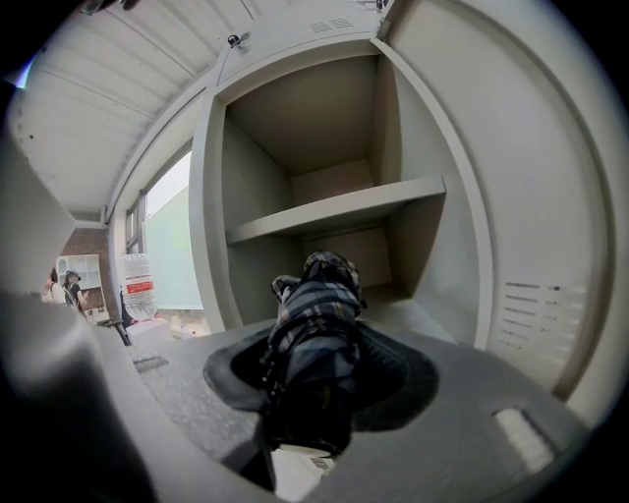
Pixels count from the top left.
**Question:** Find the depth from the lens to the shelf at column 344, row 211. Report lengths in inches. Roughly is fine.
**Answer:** 6 inches.

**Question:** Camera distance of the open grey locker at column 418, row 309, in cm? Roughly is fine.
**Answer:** 26 centimeters.

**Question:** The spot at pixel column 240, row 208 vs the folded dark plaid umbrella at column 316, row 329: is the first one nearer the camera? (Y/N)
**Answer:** N.

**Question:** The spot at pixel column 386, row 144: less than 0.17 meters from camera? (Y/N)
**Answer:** N.

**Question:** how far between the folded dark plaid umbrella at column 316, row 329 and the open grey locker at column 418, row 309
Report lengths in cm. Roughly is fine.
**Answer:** 28 centimeters.

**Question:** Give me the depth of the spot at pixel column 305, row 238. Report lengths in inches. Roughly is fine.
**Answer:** 21 inches.

